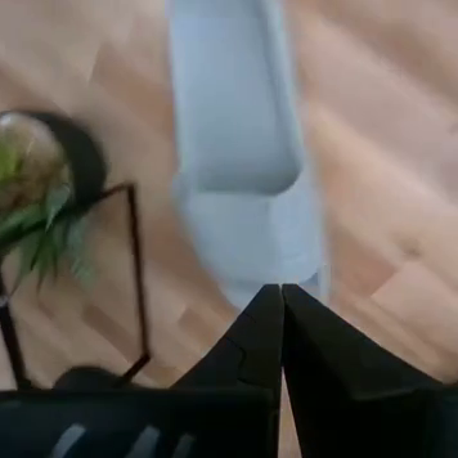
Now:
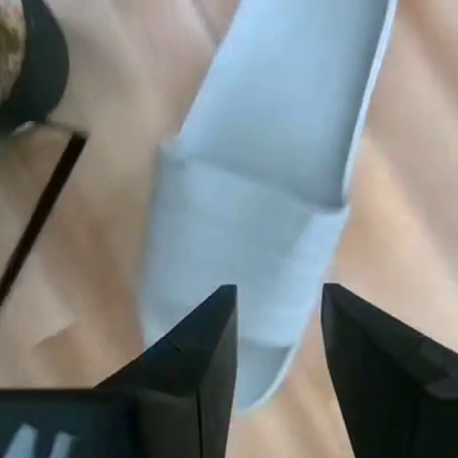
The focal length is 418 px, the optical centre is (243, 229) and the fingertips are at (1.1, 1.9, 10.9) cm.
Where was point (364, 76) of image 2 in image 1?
[272, 72]
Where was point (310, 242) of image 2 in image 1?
[282, 216]
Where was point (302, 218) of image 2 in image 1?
[267, 205]
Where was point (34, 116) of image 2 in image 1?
[96, 192]
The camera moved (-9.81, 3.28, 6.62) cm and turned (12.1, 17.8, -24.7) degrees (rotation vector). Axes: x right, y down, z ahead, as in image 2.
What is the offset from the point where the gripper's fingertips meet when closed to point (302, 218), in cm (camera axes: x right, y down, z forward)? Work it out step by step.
Same point in image 1: (267, 205)
Lens distortion: small
With the camera's turn undone = (267, 205) rotated by (-12.1, -17.8, 24.7) degrees = (127, 276)
Disparity in x = 127 − 302 = -175 px
Pixels from centre = 127 − 243 = -116 px
Depth = (focal length × move right − pixels from centre × move ahead) ÷ disparity = (418 × (-9.81) − (-116) × 6.62) ÷ (-175) = (-4100.58 − (-767.92)) ÷ (-175) = -3332.66 ÷ (-175) = 19.0 cm
Right of the camera = (x − centre x) × depth ÷ focal length = (302 − 243) × 19.0 ÷ 418 = 2.7 cm
Down from the camera = (y − centre y) × depth ÷ focal length = (218 − 229) × 19.0 ÷ 418 = -0.5 cm
From the fingertips = (right, down, depth) − fingertips = (2.7, -0.5, 19.0) − (1.1, 1.9, 10.9) = (1.6, -2.4, 8.1) cm
Between the fingers? no
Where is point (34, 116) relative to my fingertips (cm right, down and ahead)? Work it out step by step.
Same point in image 1: (96, 192)
Lens distortion: small
With the camera's turn undone = (96, 192) rotated by (-12.1, -17.8, 24.7) degrees = (-50, 181)
Disparity in x = -50 − 34 = -84 px
Pixels from centre = -50 − 243 = -293 px
Depth = (focal length × move right − pixels from centre × move ahead) ÷ disparity = (418 × (-9.81) − (-293) × 6.62) ÷ (-84) = (-4100.58 − (-1939.66)) ÷ (-84) = -2160.92 ÷ (-84) = 25.7 cm
Right of the camera ≈ -13.0 cm
Down from the camera ≈ -7.0 cm
From the fingertips = (right, down, depth) − fingertips = (-13.0, -7.0, 25.7) − (1.1, 1.9, 10.9) = (-14.1, -8.9, 14.8) cm
Between the fingers? no
